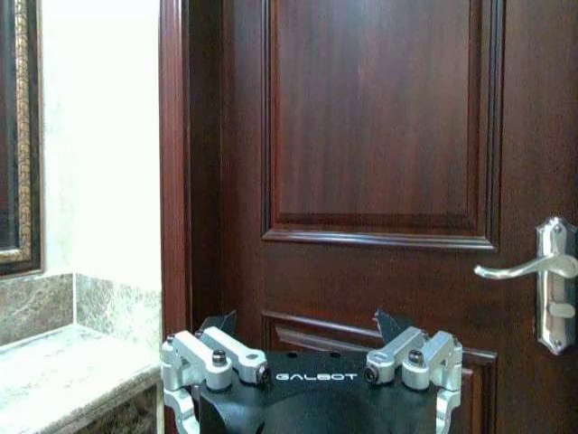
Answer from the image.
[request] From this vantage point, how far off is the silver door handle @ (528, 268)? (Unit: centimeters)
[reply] 40.5 cm
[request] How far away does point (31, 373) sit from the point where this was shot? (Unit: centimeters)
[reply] 59.6 cm
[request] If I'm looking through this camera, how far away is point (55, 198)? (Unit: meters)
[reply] 0.804 m
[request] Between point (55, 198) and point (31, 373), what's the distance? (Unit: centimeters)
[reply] 37.0 cm
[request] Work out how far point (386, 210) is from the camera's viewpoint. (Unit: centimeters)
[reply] 54.0 cm
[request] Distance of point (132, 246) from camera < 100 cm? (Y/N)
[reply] Y
